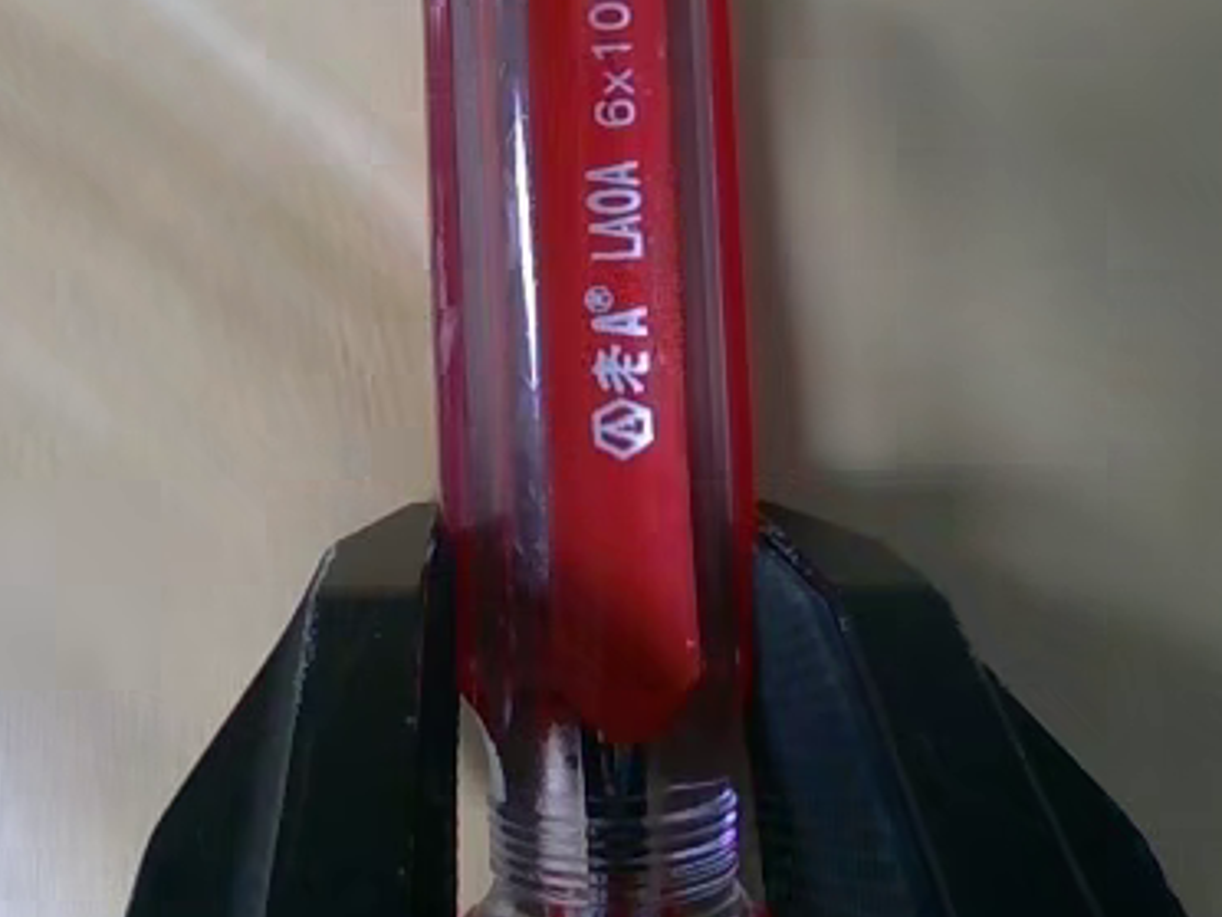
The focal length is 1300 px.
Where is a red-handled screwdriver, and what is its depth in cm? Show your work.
Position in the image: (583, 363)
Endpoints: (438, 523), (756, 509)
Size in pixels = √((756 - 438)² + (523 - 509)²) = 318 px
Actual size ≈ 2.2 cm
Depth = focal length × actual size / size in pixels = 1300 × 2.2 / 318 = 9.0 cm
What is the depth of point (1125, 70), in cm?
11.5
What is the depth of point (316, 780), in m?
0.068
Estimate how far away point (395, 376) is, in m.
0.112
